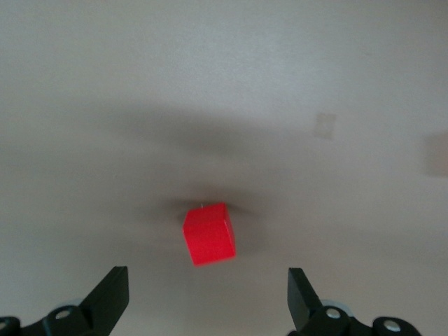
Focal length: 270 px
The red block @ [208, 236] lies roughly 5 in from the fingertips.
